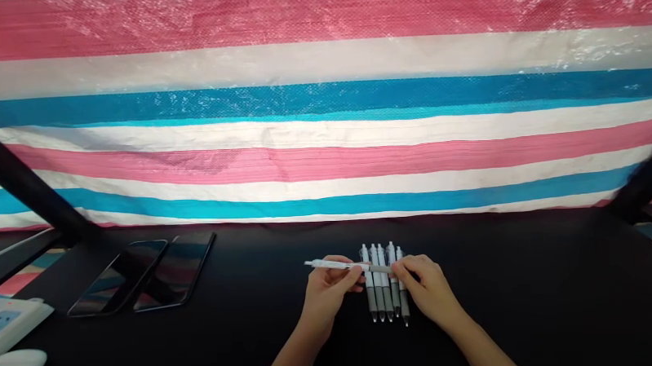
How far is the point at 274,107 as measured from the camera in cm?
30.8

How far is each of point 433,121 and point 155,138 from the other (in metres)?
0.412

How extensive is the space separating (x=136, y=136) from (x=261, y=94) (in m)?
0.243

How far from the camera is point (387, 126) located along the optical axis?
0.323 m

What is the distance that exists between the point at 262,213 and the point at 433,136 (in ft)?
1.153

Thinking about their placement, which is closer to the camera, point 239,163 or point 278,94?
point 278,94

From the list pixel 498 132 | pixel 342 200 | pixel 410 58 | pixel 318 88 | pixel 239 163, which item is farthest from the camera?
pixel 342 200

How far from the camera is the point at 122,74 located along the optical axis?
307 mm

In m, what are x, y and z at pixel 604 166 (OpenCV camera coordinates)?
(0.507, -0.036, 0.421)

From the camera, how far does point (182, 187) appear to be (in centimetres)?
45.4

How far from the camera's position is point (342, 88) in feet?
0.931

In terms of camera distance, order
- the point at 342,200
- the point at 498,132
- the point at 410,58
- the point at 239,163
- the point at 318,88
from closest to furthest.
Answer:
1. the point at 410,58
2. the point at 318,88
3. the point at 498,132
4. the point at 239,163
5. the point at 342,200

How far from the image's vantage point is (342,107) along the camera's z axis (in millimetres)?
302

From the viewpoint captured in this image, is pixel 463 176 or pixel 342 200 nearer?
pixel 463 176

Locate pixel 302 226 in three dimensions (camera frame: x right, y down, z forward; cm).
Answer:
(-4.5, 11.6, 58.1)

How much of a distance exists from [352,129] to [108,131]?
0.383 m

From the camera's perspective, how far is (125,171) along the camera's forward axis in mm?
441

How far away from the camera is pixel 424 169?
15.30 inches

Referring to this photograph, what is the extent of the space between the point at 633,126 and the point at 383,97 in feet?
1.403

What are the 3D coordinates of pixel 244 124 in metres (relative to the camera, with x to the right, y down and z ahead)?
(-0.115, -0.109, 0.365)

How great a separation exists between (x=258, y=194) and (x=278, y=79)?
25.2 centimetres

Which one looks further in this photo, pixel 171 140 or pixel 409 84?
pixel 171 140

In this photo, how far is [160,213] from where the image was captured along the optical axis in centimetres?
55.6
